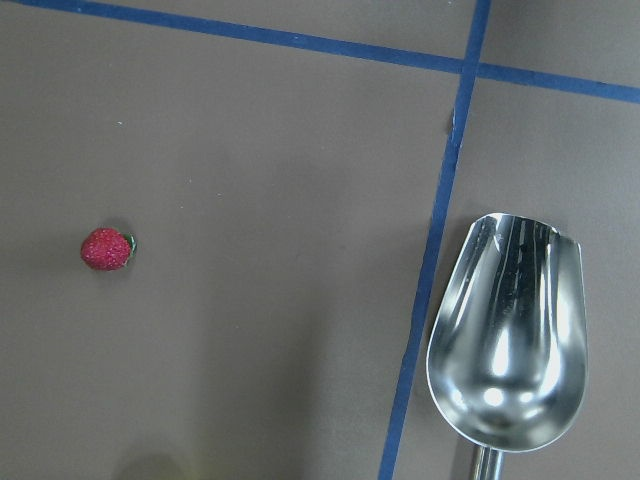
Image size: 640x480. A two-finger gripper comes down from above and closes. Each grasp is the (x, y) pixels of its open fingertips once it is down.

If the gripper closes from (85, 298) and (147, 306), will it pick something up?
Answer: No

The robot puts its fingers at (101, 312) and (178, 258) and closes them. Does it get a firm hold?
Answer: No

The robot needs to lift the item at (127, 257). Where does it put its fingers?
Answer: [[111, 214], [119, 283]]

